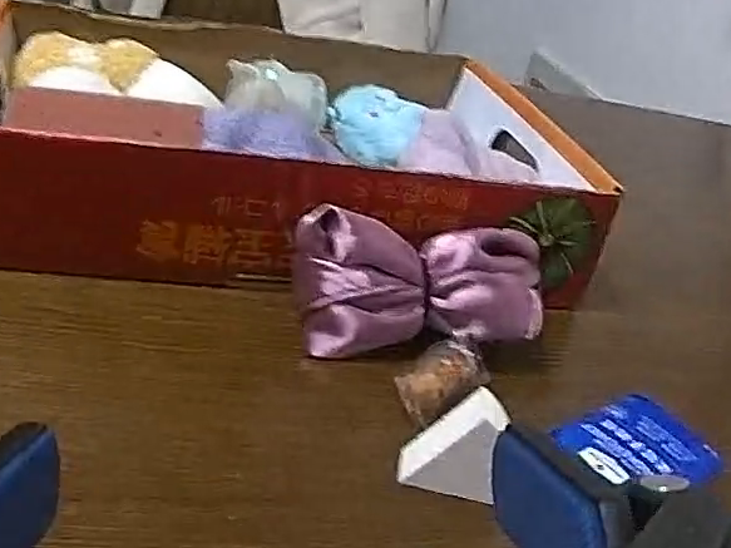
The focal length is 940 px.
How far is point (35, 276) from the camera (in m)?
0.415
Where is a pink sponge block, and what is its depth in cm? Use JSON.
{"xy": [90, 110], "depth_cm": 45.5}
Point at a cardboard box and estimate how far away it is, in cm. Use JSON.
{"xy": [77, 206], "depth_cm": 40.4}
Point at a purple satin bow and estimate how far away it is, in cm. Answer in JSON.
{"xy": [369, 291], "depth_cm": 39.5}
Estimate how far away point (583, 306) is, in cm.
49.0
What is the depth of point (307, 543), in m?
0.298
